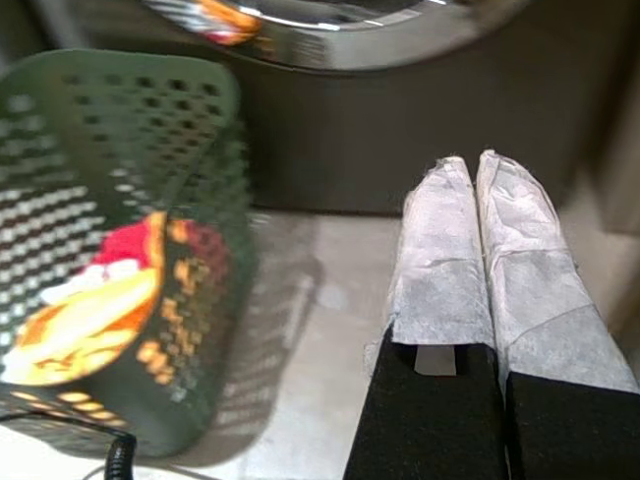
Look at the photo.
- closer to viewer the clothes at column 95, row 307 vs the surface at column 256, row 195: the clothes at column 95, row 307
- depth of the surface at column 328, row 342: 34 inches
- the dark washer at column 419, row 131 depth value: 32 inches
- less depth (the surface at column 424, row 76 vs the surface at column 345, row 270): the surface at column 424, row 76
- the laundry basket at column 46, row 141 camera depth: 32 inches
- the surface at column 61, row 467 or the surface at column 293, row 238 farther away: the surface at column 293, row 238
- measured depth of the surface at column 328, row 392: 33 inches
